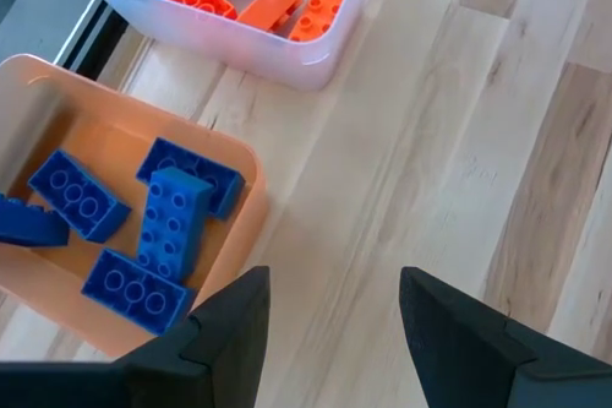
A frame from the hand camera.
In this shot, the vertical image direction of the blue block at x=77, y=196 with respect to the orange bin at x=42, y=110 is down.
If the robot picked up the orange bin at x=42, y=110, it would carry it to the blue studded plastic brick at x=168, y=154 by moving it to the right in the frame.
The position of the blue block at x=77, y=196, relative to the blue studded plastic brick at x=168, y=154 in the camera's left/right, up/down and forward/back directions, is 0.064 meters left, 0.028 meters down and 0.003 meters forward.
